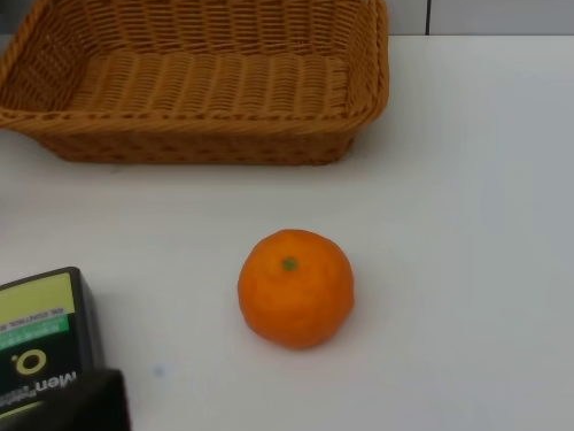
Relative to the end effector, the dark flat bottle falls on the left.
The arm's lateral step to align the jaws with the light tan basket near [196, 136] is 127 mm to the left.
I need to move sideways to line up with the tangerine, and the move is 45 mm to the left.
